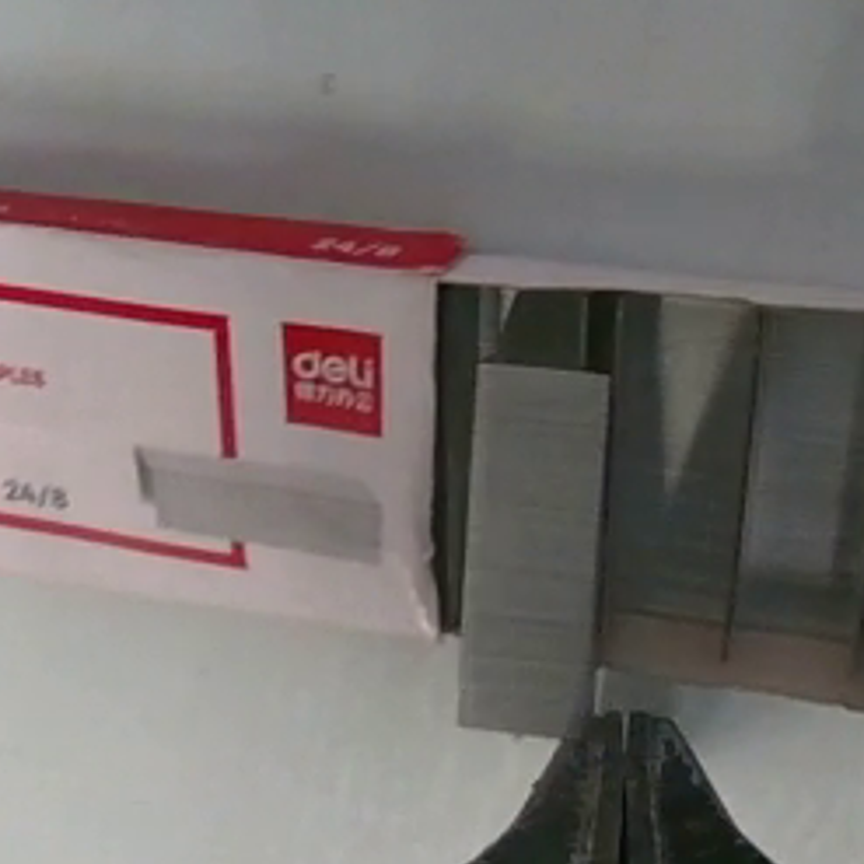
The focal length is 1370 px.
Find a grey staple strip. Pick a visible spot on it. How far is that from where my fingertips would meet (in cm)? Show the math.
Where the fingertips would meet: at (627, 742), depth ≈ 14.9 cm
Grey staple strip: at (540, 418), depth ≈ 12.6 cm
Ahead = object depth - fingertip depth = 12.6 - 14.9 = -2.3 cm
Right of the fingertips ≈ -0.8 cm
Down from the fingertips ≈ -3.2 cm
Total distance = √(ahead² + right² + down²) = √((-2.3)² + (-0.8)² + (-3.2)²) = 4.0 cm
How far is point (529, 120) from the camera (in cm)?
12.3
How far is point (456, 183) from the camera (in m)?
0.127
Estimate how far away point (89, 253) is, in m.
0.127
